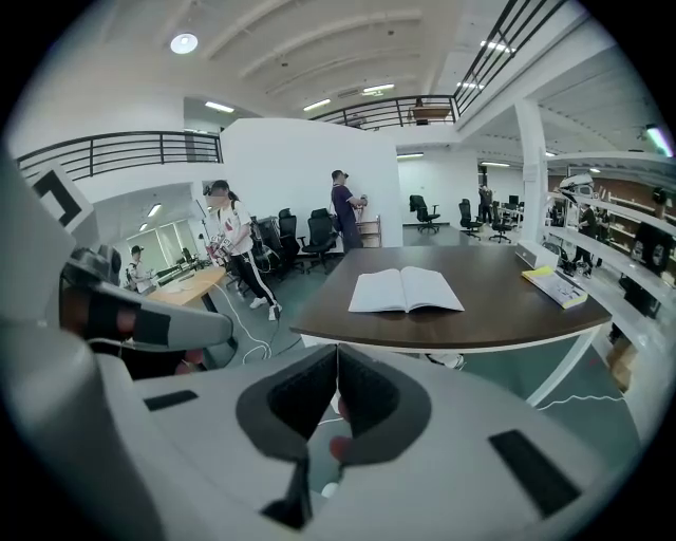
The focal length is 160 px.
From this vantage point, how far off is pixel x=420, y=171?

I'd say 4.19m.

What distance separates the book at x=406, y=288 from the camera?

0.54m or so.

